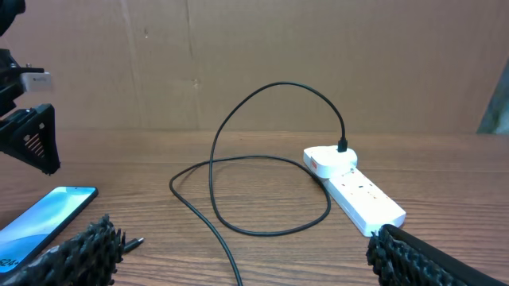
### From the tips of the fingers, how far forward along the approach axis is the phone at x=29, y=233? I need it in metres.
0.178 metres.

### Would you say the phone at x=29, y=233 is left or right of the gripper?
Left.

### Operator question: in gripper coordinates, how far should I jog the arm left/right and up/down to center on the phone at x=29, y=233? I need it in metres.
0.291 metres left, 0.175 metres down.

